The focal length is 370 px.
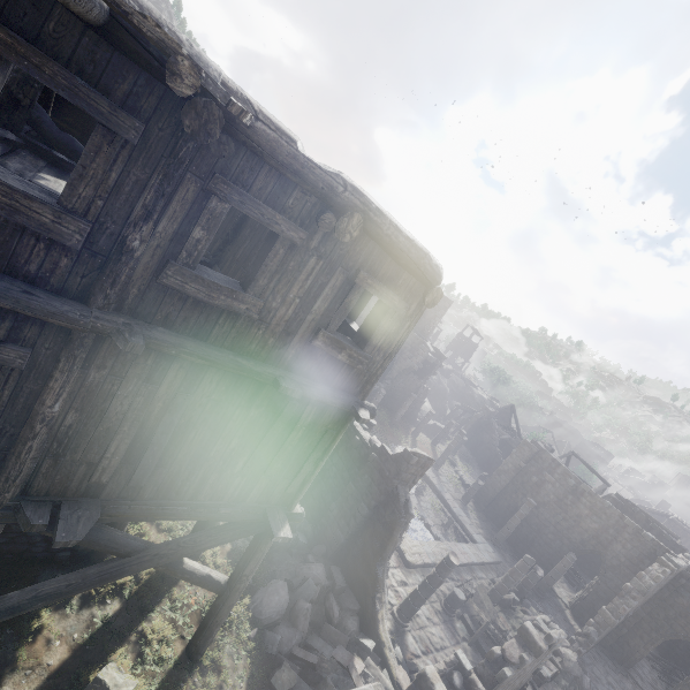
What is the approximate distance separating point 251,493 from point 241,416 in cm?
196

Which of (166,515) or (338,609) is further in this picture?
(338,609)

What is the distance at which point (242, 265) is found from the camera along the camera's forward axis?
309 inches

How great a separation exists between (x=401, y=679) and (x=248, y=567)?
6446 mm

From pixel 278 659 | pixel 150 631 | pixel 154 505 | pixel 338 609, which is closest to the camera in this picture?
pixel 154 505

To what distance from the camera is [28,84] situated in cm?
790

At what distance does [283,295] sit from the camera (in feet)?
17.6

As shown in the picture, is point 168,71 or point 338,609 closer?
point 168,71

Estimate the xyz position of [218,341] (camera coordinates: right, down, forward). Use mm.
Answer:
(-1772, -54, 5212)

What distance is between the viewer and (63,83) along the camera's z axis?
3.31m

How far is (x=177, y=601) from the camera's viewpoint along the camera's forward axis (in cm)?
910

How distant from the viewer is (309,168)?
4613 millimetres

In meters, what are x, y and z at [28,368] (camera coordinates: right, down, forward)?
(-3.58, 0.26, 4.26)

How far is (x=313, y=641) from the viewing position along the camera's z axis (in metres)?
10.4

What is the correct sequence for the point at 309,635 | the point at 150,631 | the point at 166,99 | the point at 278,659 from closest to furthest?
the point at 166,99
the point at 150,631
the point at 278,659
the point at 309,635

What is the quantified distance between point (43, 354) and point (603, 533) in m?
30.2

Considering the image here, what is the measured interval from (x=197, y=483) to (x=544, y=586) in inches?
977

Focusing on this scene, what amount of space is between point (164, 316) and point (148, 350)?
19.5 inches

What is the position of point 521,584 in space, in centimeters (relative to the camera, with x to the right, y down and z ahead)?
(970, 1315, 2011)

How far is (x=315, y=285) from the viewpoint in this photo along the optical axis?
5496mm

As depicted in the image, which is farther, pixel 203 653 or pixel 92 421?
pixel 203 653

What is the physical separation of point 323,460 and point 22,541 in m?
6.28

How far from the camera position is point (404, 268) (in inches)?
243
